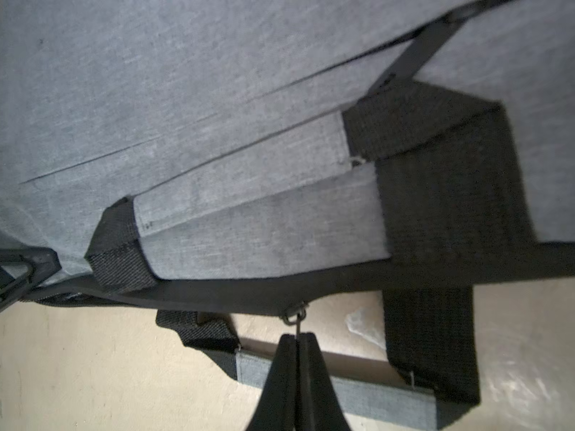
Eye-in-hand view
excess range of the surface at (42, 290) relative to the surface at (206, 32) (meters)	0.077
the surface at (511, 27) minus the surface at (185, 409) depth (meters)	-0.103
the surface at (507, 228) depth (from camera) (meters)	0.071
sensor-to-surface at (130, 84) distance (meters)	0.125
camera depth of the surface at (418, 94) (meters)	0.073
